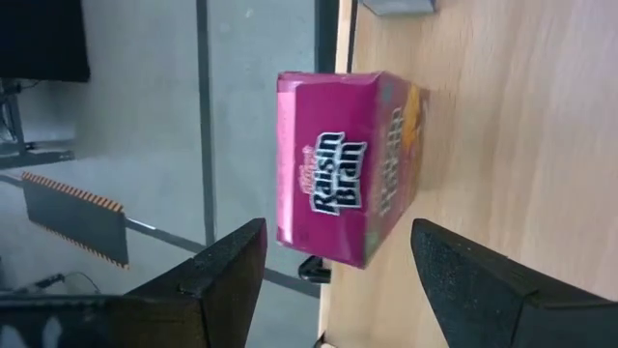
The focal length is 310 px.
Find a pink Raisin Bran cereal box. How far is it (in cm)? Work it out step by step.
Pixel: (351, 115)
Edges: (351, 74), (351, 264)
Size in pixels = 264 - 74 = 190 px
True size ≈ 7.0 cm
Distance from the camera = focal length × true size / size in pixels = 310 × 7.0 / 190 = 11.4 cm
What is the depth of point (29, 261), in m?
3.094
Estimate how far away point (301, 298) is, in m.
1.560
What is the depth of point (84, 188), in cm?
234.4
